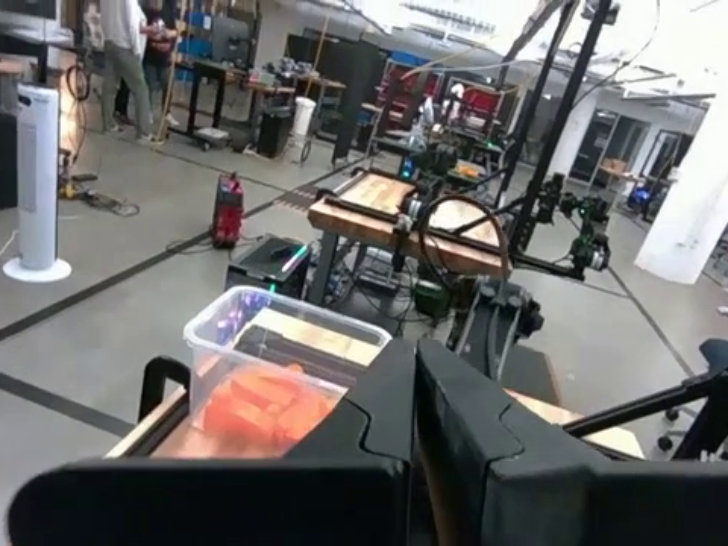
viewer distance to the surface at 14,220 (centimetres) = 296
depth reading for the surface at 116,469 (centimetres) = 3
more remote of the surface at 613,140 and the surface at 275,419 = surface at 613,140
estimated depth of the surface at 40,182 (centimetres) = 228
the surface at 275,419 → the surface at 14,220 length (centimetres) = 309
